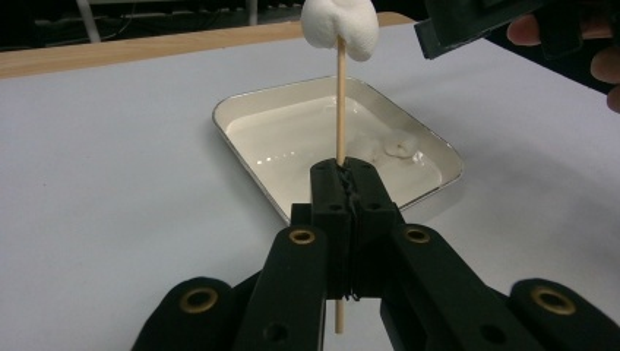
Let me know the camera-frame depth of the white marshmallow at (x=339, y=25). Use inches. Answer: 4 inches
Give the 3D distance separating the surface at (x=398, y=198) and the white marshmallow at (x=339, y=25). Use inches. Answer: 6 inches
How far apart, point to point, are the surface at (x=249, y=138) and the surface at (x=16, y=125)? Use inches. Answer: 6 inches
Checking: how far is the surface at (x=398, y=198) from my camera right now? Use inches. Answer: 9 inches
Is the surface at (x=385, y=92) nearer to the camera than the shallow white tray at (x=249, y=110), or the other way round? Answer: the shallow white tray at (x=249, y=110)
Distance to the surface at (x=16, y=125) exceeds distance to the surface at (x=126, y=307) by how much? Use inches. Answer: 3 inches
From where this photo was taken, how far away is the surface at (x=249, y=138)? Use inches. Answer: 10 inches
